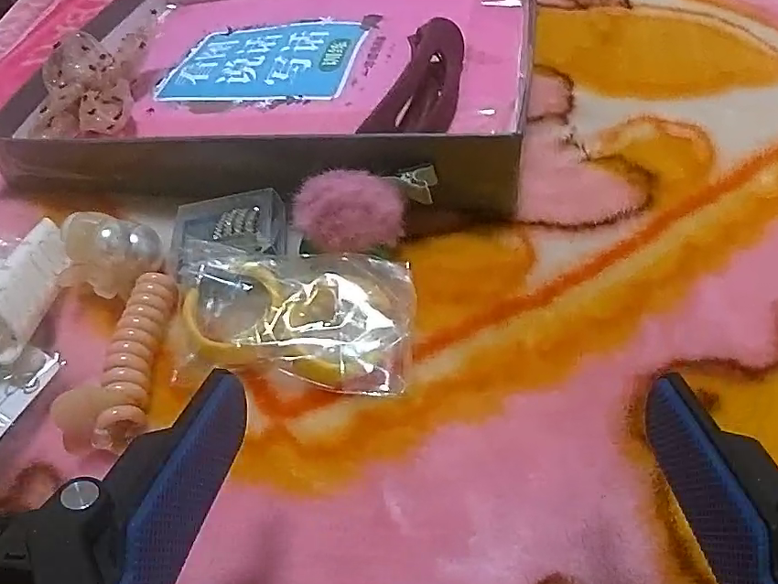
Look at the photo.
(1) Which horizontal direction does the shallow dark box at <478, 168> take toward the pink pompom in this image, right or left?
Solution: Left
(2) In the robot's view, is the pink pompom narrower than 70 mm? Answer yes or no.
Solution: Yes
